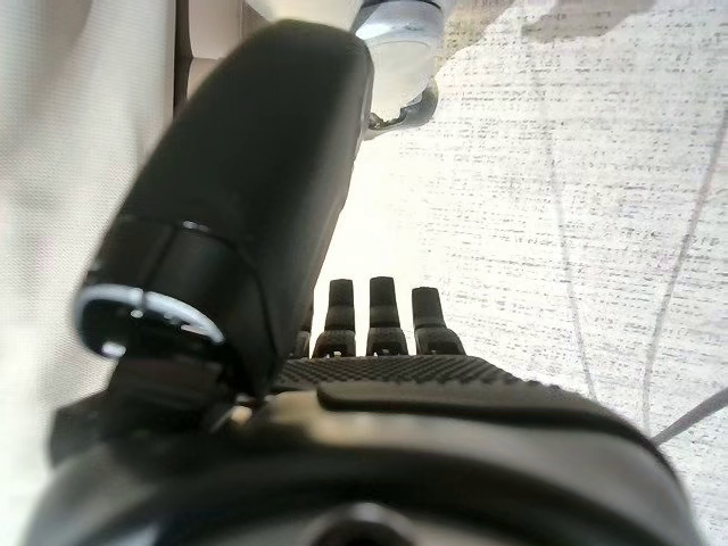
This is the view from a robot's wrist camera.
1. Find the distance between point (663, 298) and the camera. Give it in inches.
Close to 18.0 inches.
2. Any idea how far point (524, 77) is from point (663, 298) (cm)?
About 34.8 centimeters, straight-line.
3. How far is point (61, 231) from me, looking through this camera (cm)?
It's about 39.2 centimeters away.
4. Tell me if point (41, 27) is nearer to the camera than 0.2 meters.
no
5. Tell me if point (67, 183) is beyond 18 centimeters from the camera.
yes
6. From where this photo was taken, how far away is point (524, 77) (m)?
Point (524, 77) sits about 0.451 meters away.
